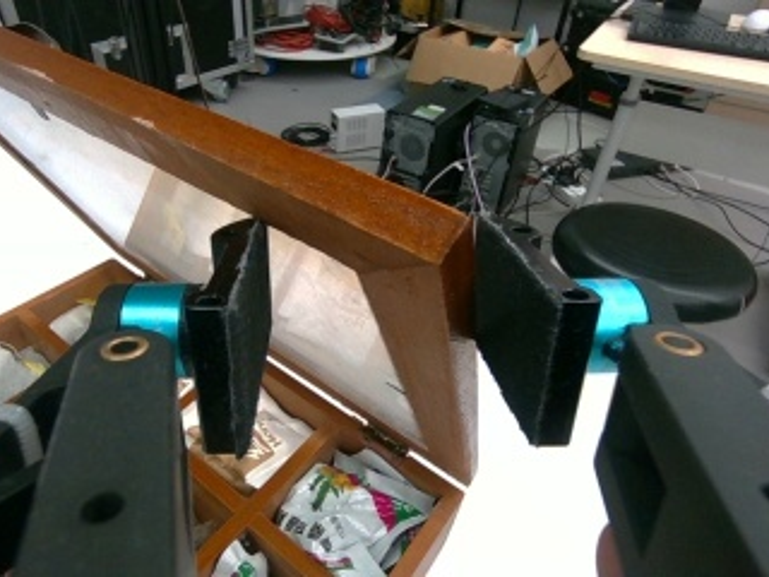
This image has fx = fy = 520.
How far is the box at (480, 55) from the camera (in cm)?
227.8
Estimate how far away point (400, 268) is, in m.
0.096
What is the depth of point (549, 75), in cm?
219.8
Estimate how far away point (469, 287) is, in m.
0.105
